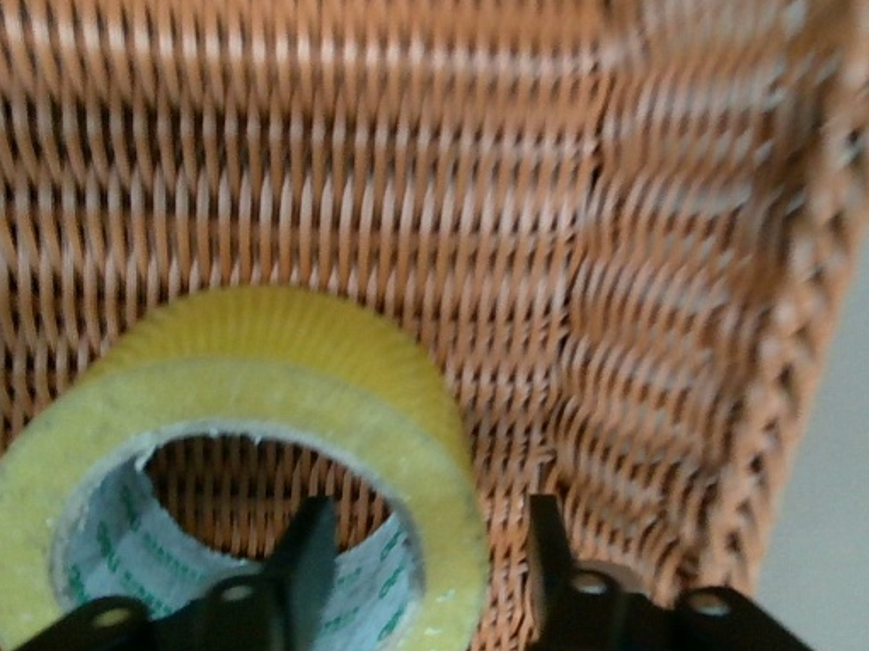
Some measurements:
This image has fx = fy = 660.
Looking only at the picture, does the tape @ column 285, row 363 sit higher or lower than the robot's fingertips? higher
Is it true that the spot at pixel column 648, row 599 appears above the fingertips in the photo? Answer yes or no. no
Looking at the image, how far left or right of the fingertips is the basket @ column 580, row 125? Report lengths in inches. right: 1.5
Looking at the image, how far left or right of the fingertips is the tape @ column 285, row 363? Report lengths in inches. left: 1.1
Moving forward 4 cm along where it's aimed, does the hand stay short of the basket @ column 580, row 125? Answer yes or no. no
